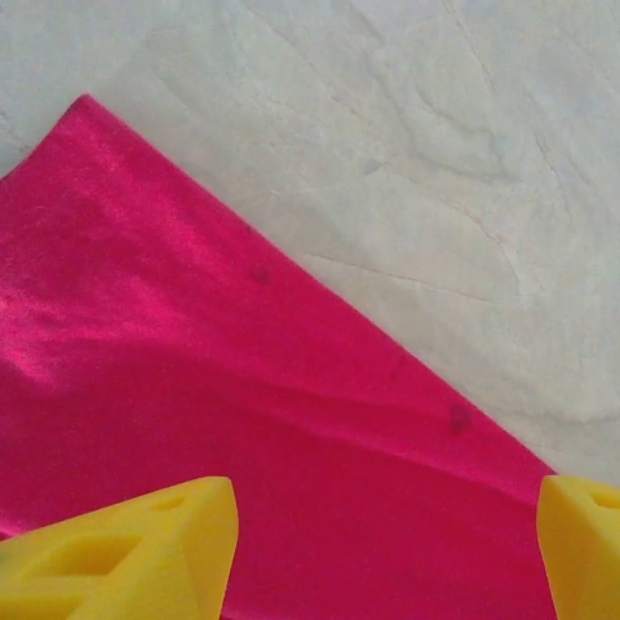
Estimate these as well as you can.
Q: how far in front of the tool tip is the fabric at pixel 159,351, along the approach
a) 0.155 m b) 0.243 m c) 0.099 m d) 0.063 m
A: c
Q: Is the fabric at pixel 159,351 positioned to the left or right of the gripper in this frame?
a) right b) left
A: b
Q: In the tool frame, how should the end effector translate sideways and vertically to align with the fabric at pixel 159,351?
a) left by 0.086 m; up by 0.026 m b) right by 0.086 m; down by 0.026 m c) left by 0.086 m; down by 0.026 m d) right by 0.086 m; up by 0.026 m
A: c
